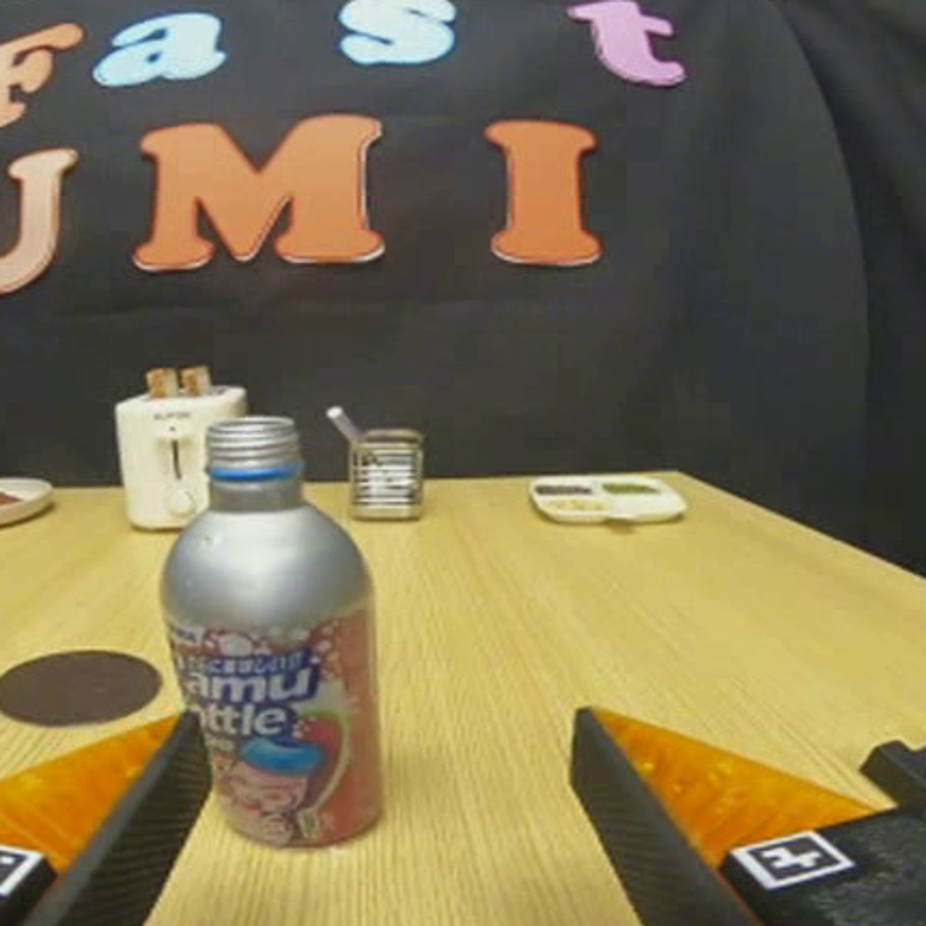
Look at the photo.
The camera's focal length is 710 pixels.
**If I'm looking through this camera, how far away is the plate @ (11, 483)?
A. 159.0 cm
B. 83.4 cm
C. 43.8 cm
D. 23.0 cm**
B

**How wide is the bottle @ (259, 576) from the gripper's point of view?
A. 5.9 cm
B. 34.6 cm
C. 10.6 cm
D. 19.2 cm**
A

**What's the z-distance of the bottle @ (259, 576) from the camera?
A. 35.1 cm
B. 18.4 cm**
B

